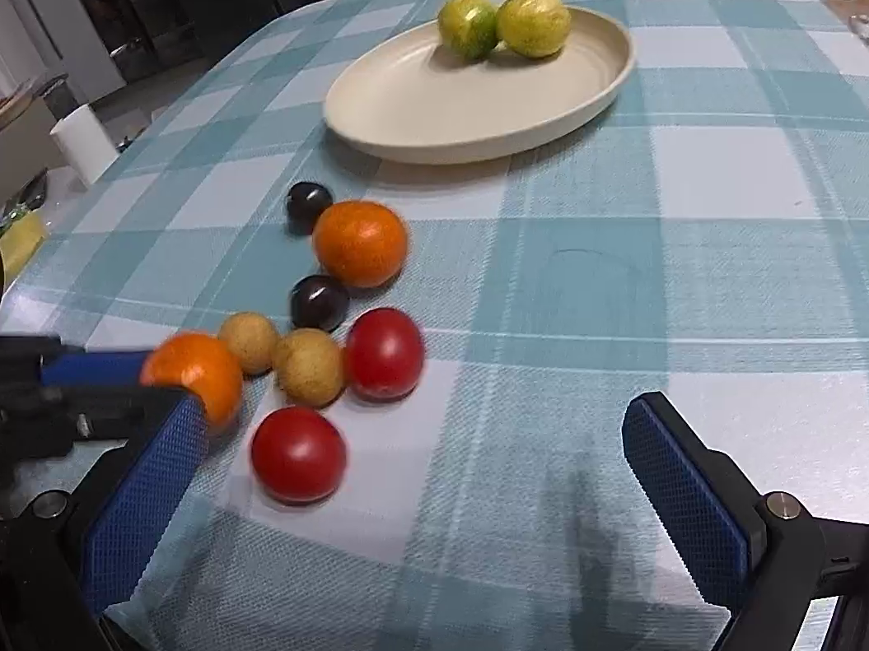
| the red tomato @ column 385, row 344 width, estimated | 2.6 centimetres |
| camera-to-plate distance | 32.4 centimetres |
